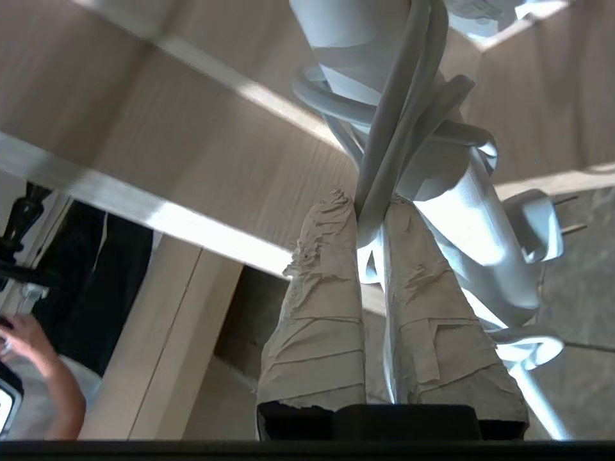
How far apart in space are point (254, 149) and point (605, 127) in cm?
18.7

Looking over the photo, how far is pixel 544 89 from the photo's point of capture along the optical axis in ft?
0.774

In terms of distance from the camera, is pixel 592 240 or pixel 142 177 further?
pixel 592 240

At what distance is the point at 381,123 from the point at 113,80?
167 mm

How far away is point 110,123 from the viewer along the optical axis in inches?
8.63

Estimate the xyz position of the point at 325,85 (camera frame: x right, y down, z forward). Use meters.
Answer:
(0.006, -0.049, 0.139)

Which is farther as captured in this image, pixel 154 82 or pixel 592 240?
pixel 592 240

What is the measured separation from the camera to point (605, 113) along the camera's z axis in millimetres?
195

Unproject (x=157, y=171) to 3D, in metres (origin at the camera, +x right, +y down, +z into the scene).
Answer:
(-0.081, -0.032, 0.227)

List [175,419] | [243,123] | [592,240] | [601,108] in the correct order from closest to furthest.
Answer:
1. [601,108]
2. [243,123]
3. [592,240]
4. [175,419]

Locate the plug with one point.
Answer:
(537, 221)

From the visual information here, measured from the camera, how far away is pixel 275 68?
0.239 meters

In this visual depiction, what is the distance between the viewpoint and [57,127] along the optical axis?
210mm

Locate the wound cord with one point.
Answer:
[382, 166]

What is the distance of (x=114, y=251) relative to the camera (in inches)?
69.38

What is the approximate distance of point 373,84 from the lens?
0.130 meters

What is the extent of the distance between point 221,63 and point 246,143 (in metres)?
0.046

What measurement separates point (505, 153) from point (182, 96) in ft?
0.638

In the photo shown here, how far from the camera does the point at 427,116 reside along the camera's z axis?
12.2 centimetres
